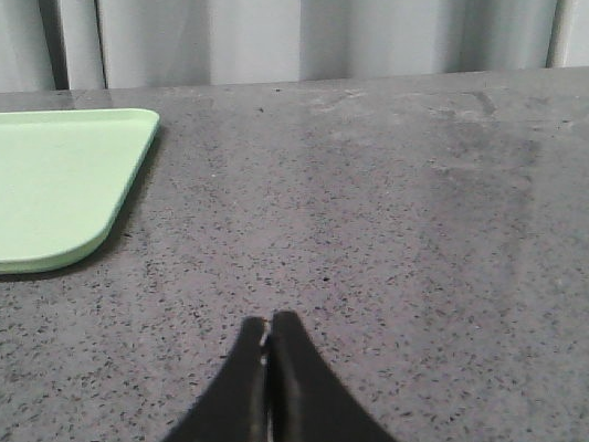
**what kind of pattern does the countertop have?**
It's finely speckled, like granite.

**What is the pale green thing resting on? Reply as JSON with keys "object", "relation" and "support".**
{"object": "pale green flat item", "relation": "on", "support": "speckled surface"}

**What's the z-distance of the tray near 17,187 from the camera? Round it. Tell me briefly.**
The depth is 38 centimeters.

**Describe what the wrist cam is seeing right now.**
A mostly empty speckled grey-brown surface, with a flat pale green item with rounded corners partly in view at the left edge. A pale, vertically ribbed backdrop runs along the top. A dark, blurry shape pokes in at the bottom centre, probably part of the gripper.

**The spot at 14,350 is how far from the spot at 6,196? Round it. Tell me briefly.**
17 centimeters

